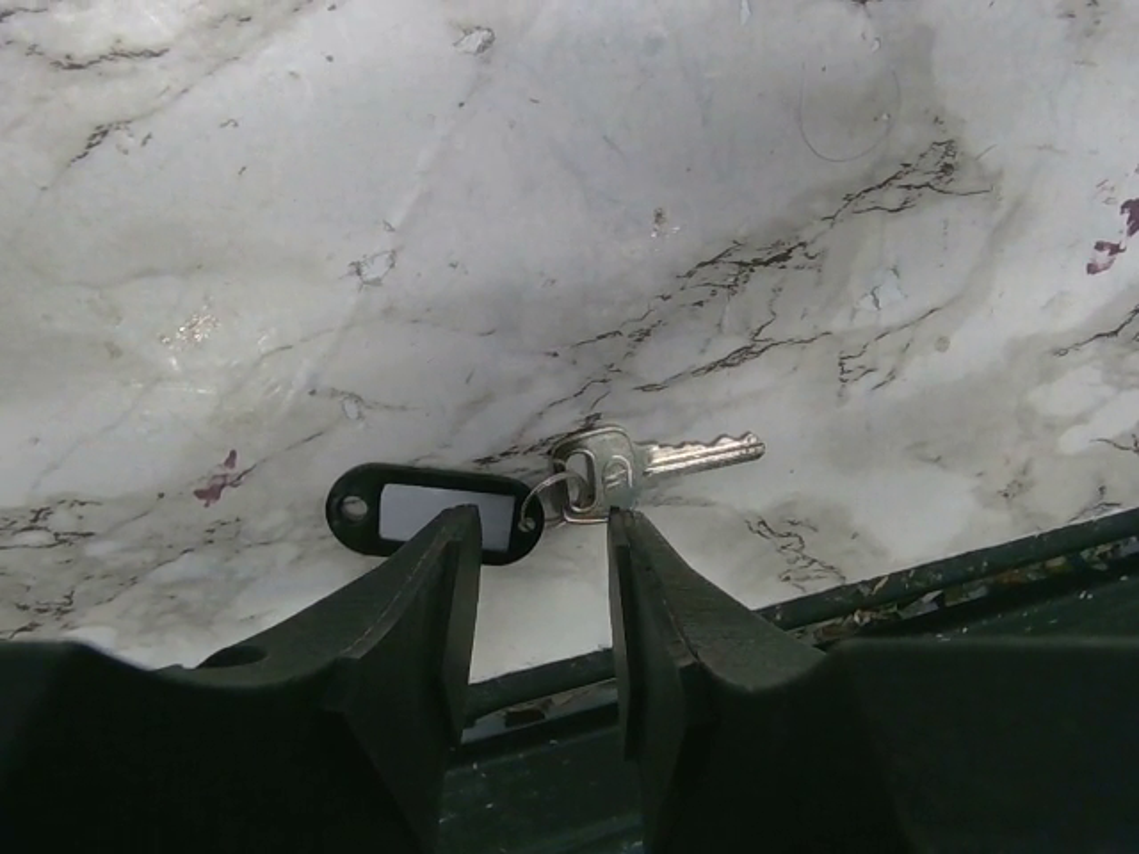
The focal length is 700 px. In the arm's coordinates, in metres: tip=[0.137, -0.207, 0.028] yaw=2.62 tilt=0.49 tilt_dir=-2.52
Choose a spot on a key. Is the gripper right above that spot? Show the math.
Key: pixel (618, 463)
Where the gripper would land: (532, 489)
Error right in the image: about 0.022 m
Error up in the image: about 0.004 m
Image right, in the arm's axes = (cos(yaw), sin(yaw)) = (cos(2.62), sin(2.62)) = (-0.867, 0.498)
Image up, in the arm's axes = (-sin(yaw), cos(yaw)) = (-0.498, -0.867)
Move = error right * image right + error up * image up = 0.022 * (-0.867, 0.498) + 0.004 * (-0.498, -0.867) = (-0.021, 0.007) m
Target = tip + move = (0.137, -0.207) + (-0.021, 0.007) = (0.116, -0.200) m
Distance to move = sqrt((-0.021)^2 + 0.007^2) = 0.022 m
Lined up (within 0.02 m)? 0.022 >= 0.02, so no
